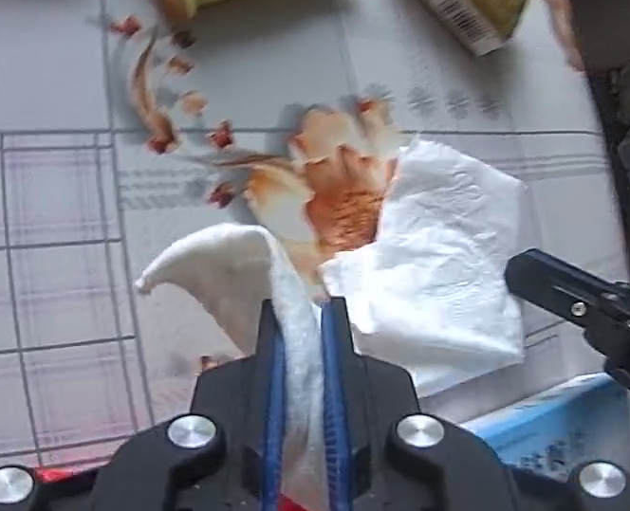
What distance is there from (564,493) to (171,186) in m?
0.143

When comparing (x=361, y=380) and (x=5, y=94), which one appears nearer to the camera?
(x=361, y=380)

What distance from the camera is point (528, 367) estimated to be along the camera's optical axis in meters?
0.247

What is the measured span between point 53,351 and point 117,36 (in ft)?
0.335

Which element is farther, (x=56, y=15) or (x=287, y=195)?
(x=287, y=195)

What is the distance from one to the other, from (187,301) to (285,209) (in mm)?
48

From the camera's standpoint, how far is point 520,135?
27.6 centimetres

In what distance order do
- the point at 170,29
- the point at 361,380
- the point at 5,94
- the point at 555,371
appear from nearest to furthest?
the point at 361,380 → the point at 5,94 → the point at 170,29 → the point at 555,371

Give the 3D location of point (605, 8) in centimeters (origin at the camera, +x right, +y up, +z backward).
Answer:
(64.6, 51.9, -108.0)

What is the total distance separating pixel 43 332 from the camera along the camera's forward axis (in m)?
0.148

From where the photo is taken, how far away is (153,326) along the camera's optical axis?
0.542ft

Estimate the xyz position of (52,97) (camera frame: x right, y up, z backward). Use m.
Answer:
(-0.079, 0.046, -0.159)

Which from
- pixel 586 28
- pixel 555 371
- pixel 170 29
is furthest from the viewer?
pixel 586 28

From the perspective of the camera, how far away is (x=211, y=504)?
73 millimetres

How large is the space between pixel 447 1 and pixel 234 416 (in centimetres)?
22.8

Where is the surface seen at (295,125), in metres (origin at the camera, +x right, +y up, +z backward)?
(-0.007, 0.047, -0.207)

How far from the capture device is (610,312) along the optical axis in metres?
0.172

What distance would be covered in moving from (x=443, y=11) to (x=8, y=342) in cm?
23.0

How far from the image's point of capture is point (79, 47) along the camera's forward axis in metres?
0.166

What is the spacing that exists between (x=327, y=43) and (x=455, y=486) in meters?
0.189

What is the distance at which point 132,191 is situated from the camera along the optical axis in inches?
6.67

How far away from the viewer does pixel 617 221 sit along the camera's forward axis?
31.5 cm

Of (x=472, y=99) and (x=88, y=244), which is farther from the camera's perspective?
(x=472, y=99)
